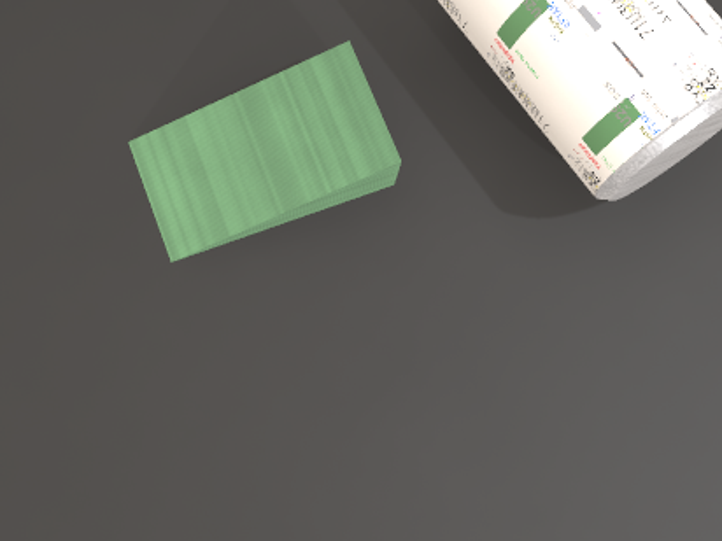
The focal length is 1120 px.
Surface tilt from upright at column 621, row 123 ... 41°
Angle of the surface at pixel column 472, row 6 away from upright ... 14°
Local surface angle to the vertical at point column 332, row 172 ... 75°
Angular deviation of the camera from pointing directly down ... 17°
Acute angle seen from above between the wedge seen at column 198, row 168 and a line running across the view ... 22°
